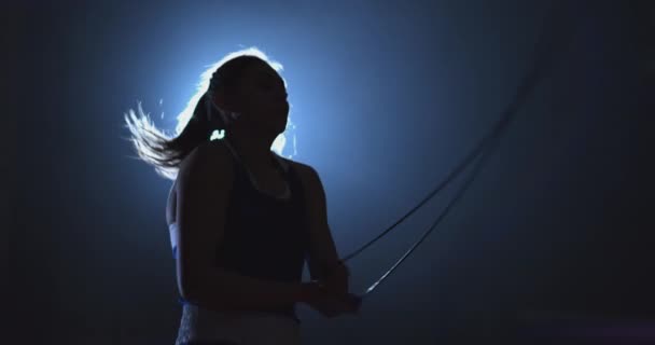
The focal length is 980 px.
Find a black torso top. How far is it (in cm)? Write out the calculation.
Position in the image: (265, 231)
Endpoints: (272, 157), (272, 311)
Span in pixels = 311 - 157 = 154 px
Actual span ≈ 40.0 cm
Depth = focal length · actual span / span in pixels = 980 · 40.0 / 154 = 254.5 cm
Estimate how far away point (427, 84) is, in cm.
313.3
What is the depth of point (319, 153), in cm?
320.8
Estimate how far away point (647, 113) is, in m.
2.897
